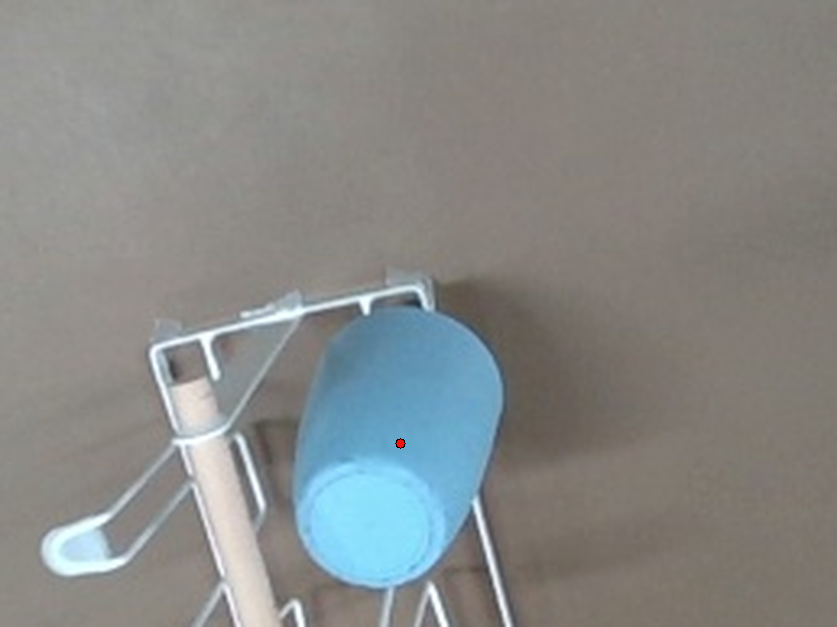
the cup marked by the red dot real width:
6.9 cm
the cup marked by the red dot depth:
43.7 cm
